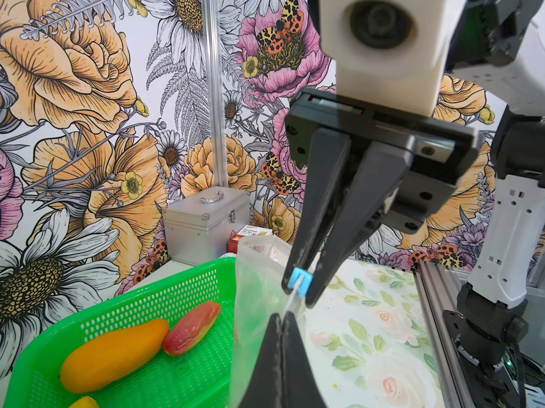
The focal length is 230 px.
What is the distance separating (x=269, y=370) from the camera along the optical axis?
6.7 cm

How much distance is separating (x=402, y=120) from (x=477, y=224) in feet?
2.446

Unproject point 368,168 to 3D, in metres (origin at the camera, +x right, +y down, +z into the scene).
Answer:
(0.046, -0.016, 0.108)

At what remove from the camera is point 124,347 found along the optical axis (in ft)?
1.321

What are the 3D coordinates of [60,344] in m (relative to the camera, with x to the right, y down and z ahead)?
(-0.337, 0.209, 0.391)

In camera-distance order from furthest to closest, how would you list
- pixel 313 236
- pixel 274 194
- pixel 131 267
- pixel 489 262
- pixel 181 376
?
pixel 274 194
pixel 131 267
pixel 181 376
pixel 489 262
pixel 313 236

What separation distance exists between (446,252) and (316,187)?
78.6cm

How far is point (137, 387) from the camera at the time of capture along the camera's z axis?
0.398m

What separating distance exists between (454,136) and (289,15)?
736 mm

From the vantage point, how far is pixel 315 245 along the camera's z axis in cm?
12.1

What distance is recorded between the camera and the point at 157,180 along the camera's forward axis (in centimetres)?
66.6

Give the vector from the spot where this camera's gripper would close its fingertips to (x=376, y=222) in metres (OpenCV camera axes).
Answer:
(0.059, -0.037, 0.043)

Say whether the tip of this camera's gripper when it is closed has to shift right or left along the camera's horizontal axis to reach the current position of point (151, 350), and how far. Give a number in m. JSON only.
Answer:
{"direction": "left", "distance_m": 0.216}

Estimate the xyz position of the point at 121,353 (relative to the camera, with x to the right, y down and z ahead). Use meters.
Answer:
(-0.244, 0.229, 0.395)

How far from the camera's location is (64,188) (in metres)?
0.470

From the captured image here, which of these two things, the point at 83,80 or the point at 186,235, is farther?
the point at 186,235

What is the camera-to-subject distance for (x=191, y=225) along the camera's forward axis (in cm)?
66.5

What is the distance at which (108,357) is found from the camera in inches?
15.21

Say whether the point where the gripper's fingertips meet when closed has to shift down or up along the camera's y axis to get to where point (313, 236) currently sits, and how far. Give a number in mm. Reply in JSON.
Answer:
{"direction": "up", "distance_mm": 32}

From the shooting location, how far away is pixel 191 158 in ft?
2.557

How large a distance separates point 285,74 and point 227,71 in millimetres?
215

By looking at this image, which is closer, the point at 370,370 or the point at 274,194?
the point at 370,370

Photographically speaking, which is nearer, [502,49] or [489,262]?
[502,49]

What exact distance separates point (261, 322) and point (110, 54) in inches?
24.75

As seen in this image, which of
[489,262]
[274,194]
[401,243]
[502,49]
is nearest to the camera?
[502,49]

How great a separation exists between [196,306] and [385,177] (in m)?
0.531

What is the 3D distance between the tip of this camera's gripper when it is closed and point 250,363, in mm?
66
